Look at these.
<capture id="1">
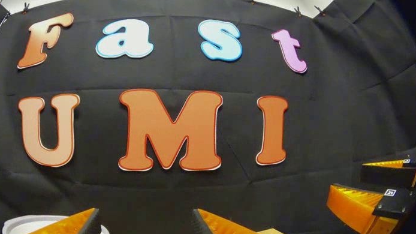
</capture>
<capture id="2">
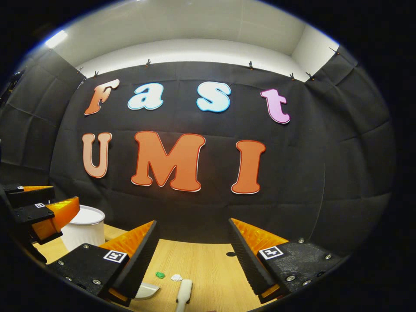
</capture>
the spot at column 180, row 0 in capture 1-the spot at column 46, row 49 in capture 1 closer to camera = The spot at column 46, row 49 in capture 1
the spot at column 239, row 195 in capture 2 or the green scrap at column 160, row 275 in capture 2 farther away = The spot at column 239, row 195 in capture 2
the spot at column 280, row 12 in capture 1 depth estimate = 42.3 in
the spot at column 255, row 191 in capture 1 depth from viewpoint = 27.5 in
